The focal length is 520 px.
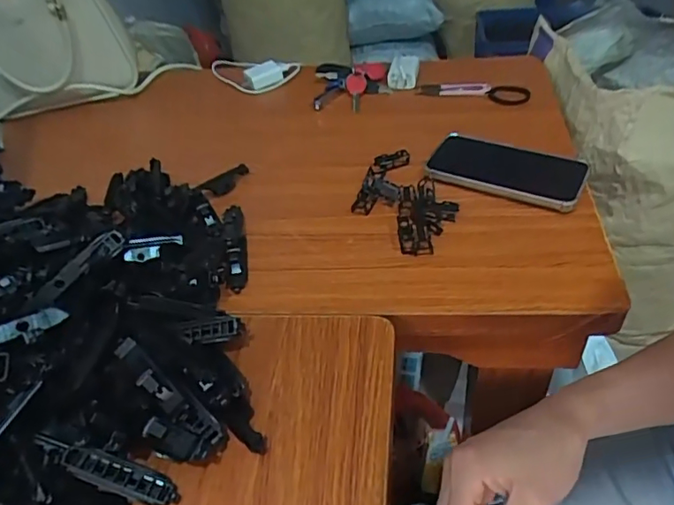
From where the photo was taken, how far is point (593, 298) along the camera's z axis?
1.414 feet

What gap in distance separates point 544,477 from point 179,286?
0.30 m

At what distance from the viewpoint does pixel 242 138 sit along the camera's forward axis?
26.45 inches

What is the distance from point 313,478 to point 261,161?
0.40 metres

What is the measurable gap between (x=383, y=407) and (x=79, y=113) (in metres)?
0.65

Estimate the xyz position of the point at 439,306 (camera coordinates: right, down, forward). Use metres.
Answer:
(0.090, 0.047, 0.449)

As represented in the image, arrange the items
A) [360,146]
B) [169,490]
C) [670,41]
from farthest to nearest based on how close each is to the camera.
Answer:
1. [670,41]
2. [360,146]
3. [169,490]

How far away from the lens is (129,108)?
776 mm

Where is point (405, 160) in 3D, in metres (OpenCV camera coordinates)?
(0.080, -0.107, 0.601)

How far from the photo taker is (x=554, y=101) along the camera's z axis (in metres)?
0.66

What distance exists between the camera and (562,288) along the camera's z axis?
1.452ft

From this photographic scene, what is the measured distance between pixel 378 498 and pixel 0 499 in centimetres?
22.9

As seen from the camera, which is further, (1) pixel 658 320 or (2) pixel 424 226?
(1) pixel 658 320

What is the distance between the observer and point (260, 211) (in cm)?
56.7

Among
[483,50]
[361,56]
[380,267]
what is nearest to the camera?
[380,267]

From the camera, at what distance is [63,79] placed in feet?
2.48

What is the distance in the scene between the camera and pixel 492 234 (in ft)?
1.65

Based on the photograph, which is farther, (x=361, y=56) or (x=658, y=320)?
(x=361, y=56)

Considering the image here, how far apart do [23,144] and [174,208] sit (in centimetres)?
34.8

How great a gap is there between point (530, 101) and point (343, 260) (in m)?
0.36

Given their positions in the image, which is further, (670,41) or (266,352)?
(670,41)

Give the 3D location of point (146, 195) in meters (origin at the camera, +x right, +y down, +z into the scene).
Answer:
(-0.205, -0.062, 0.583)

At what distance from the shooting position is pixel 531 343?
0.47 meters
